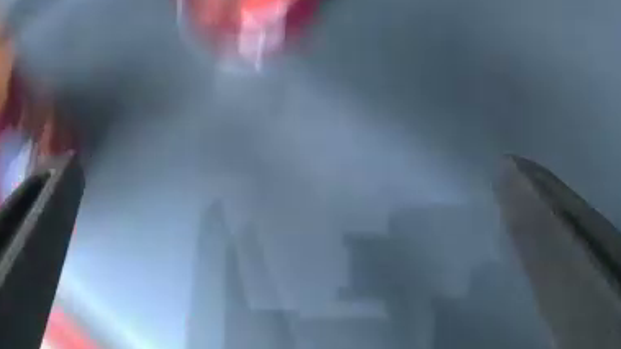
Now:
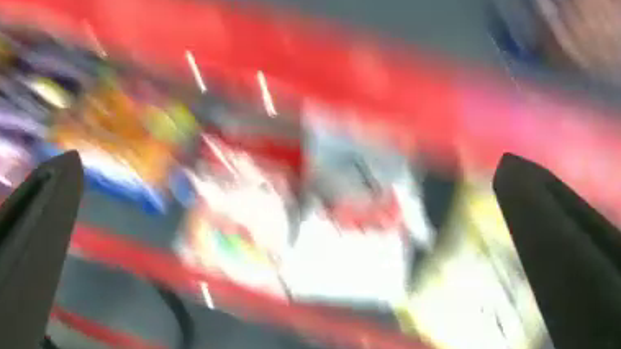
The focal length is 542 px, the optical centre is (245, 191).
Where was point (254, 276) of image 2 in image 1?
out of view
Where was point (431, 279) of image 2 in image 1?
out of view
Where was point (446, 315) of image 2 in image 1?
out of view
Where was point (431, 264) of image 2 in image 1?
out of view
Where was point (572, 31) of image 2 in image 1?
out of view
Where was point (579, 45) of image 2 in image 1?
out of view
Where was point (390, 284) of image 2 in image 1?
out of view
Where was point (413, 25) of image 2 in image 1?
out of view
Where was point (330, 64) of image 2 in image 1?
out of view
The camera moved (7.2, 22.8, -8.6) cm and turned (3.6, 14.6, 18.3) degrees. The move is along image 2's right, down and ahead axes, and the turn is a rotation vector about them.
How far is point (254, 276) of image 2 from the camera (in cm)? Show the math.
In image 1: out of view, so can't triangulate
Depth ≈ 61.2 cm
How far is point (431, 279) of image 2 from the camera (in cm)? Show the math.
In image 1: out of view, so can't triangulate
Depth ≈ 60.1 cm
